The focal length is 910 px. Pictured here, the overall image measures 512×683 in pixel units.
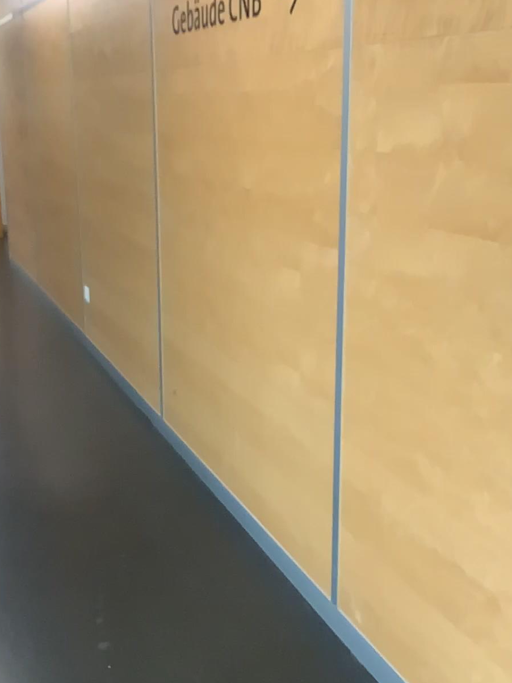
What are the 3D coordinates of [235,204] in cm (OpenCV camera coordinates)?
(-7, -45, 297)

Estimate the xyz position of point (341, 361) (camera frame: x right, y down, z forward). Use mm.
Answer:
(221, 53, 2379)

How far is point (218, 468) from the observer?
3.41 m

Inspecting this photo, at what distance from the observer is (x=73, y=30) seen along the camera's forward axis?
484 cm

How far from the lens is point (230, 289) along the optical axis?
3077 millimetres

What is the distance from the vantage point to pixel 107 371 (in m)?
4.96

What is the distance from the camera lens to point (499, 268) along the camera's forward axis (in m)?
1.74

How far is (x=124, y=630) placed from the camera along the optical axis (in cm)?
254

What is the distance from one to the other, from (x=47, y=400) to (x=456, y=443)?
2.90 m

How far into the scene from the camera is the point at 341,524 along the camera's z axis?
8.13 feet

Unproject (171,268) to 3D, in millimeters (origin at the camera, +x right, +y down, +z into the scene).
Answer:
(-343, -296, 3681)

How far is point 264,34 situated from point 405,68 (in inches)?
30.5

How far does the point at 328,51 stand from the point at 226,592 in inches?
62.0

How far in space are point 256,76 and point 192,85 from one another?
578 millimetres

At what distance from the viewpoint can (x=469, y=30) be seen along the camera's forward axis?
175 cm

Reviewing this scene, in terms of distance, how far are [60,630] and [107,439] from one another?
4.98ft

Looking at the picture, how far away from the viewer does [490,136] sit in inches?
67.8

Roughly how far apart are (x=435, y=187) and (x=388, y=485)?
2.41 ft
